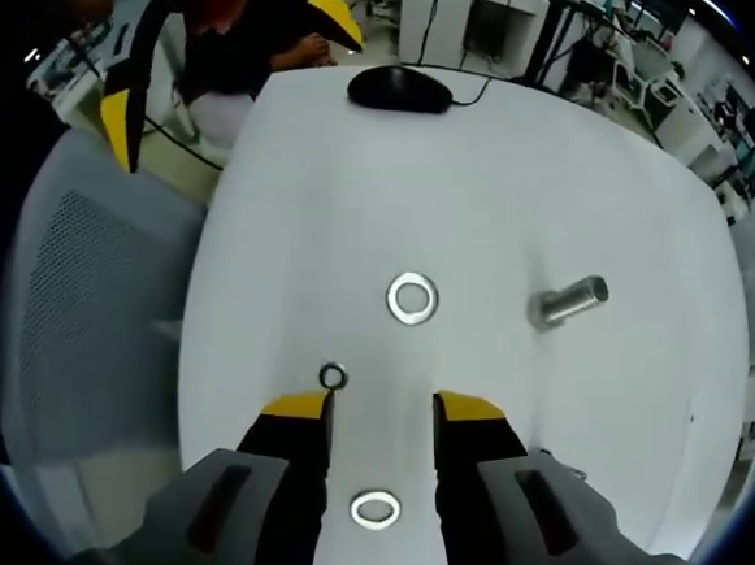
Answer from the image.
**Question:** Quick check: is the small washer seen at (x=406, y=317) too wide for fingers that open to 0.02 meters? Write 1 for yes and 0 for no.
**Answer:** 1

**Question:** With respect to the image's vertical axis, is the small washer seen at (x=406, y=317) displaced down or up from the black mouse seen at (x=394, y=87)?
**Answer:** down

